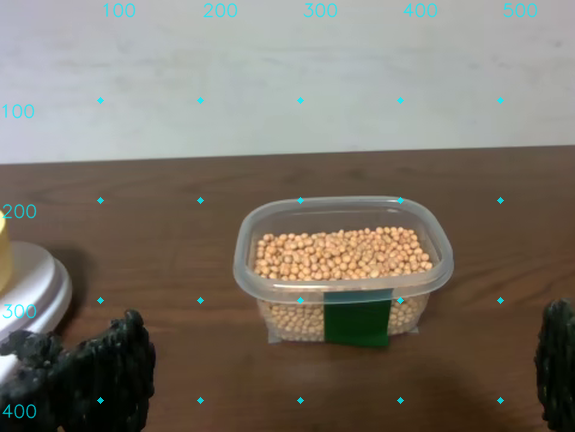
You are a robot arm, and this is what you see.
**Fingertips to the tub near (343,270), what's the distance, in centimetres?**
19.2

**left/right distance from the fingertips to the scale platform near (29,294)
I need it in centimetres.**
23.5 left

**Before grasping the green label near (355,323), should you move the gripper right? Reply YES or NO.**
YES.

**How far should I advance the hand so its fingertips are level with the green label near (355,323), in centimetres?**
15.2

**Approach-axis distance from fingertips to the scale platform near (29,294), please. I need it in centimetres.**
16.7

